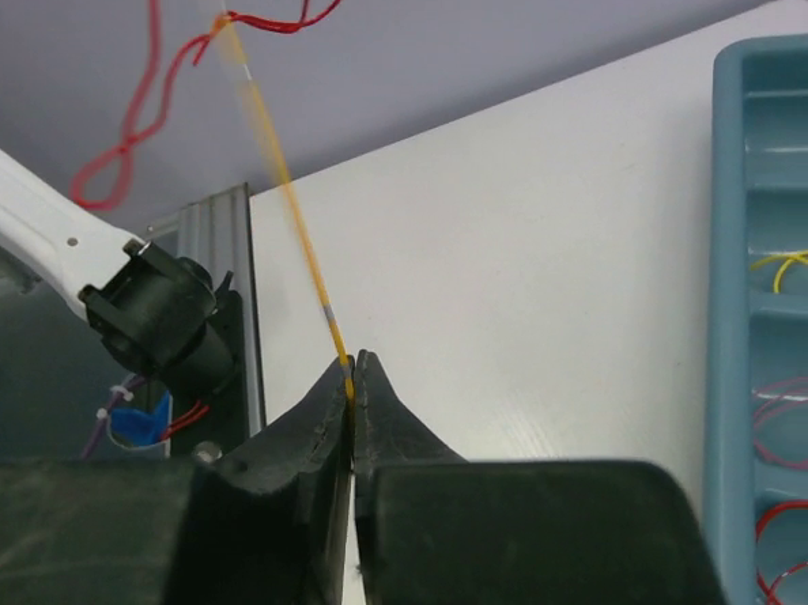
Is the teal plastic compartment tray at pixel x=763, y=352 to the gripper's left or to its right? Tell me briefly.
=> Right, judging by the image.
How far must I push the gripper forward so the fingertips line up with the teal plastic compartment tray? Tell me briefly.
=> Approximately 12.1 centimetres.
